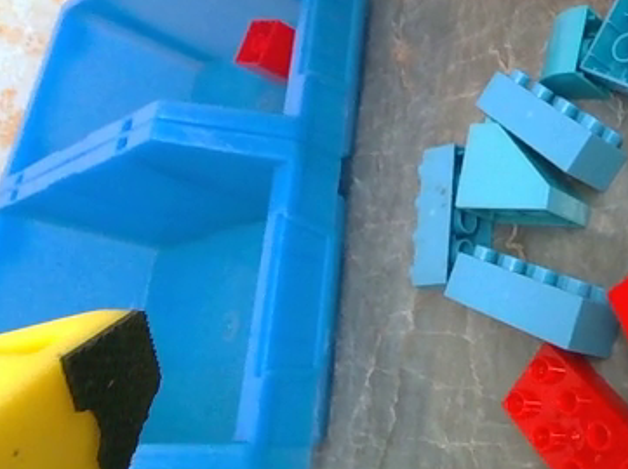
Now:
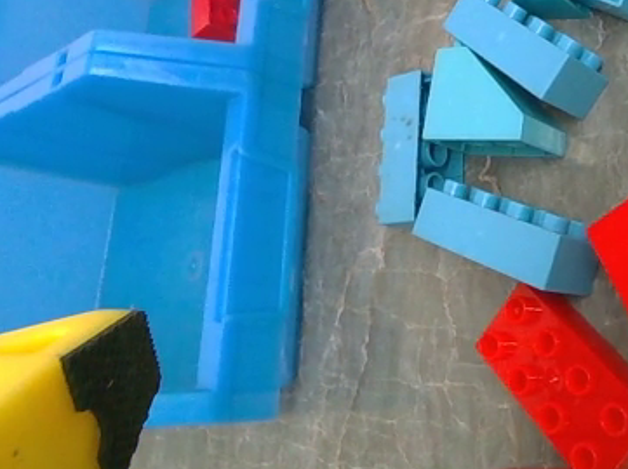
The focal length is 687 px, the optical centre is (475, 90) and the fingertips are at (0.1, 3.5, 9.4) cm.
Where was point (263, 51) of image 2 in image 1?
[309, 122]
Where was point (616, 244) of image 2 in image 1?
out of view
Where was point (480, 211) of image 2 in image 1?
[508, 275]
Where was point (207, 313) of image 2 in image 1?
[248, 368]
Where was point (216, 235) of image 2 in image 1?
[259, 292]
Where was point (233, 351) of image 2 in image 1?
[271, 406]
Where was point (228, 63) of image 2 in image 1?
[277, 133]
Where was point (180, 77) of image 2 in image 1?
[233, 144]
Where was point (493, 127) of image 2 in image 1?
[521, 197]
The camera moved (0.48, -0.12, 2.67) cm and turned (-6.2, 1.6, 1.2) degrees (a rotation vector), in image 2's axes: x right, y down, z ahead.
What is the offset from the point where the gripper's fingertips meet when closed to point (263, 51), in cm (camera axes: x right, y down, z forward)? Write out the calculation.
Match in image 1: (309, 122)
Lens distortion: small
Corrected for the turn = (309, 122) rotated by (6.2, -1.6, -1.2) degrees = (288, 51)
Disparity in x = 288 - 263 = 25 px
Pixels from centre = 288 - 475 = -187 px
Depth = (focal length * move right - pixels from centre * move ahead) / disparity = (687 * 0.48 - (-187) * 2.67) / 25 = (329.76 - (-499.29)) / 25 = 829.05 / 25 = 33.2 cm
Right of the camera = (x - centre x) * depth / focal length = (263 - 475) * 33.2 / 687 = -10.2 cm
Down from the camera = (y - centre y) * depth / focal length = (51 - 90) * 33.2 / 687 = -1.9 cm
Offset = (right, down, depth) - fingertips = (-10.2, -1.9, 33.2) - (0.1, 3.5, 9.4) = (-10.3, -5.4, 23.8) cm
Would the fingertips close on that exact spot? no
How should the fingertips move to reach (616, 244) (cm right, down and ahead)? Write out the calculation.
Match in image 1: out of view, so can't triangulate
Depth: about 21.1 cm
Right of the camera = (x - centre x) * depth / focal length = (616 - 475) * 21.1 / 687 = 4.3 cm
Down from the camera = (y - centre y) * depth / focal length = (244 - 90) * 21.1 / 687 = 4.7 cm
Offset = (right, down, depth) - fingertips = (4.3, 4.7, 21.1) - (0.1, 3.5, 9.4) = (4.2, 1.2, 11.7) cm
Would the fingertips close on that exact spot? no
